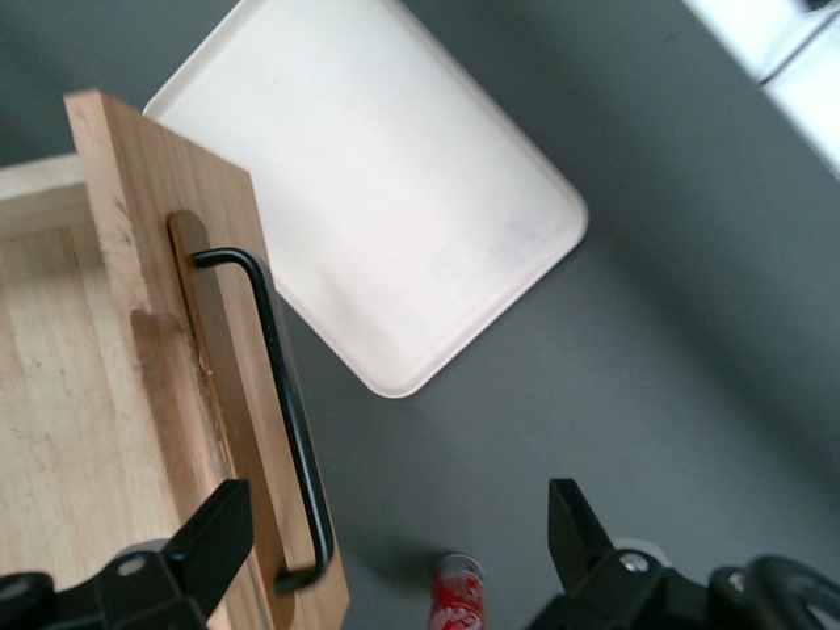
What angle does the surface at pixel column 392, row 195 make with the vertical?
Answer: Approx. 90 deg.
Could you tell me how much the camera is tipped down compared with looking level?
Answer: Approx. 82 deg.
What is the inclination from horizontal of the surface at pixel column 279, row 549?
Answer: Approx. 86 deg.
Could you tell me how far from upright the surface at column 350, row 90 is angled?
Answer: Approx. 90 deg.
